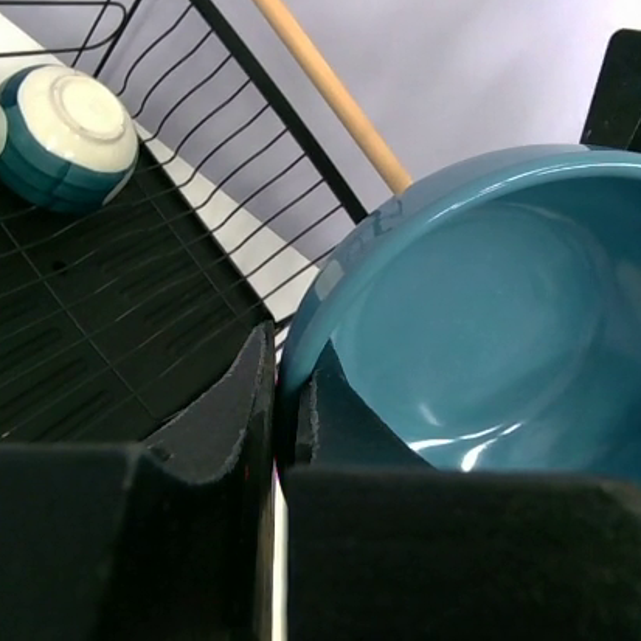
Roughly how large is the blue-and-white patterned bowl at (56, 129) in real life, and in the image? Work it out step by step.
Physical size ≈ 10.3 cm
Opposite edges: (9, 188), (108, 89)
Size in pixels = √((108 − 9)² + (188 − 89)²) = 140 px
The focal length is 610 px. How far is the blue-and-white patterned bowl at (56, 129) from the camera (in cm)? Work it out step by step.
Depth = focal length × physical size / size in pixels = 610 × 10.3 / 140 = 44.9 cm
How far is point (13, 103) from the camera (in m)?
0.415
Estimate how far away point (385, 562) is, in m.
0.031
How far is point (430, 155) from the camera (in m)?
0.658
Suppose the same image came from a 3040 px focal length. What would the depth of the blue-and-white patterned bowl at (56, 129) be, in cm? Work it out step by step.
Depth = focal length × physical size / size in pixels = 3040 × 10.3 / 140 = 223.7 cm
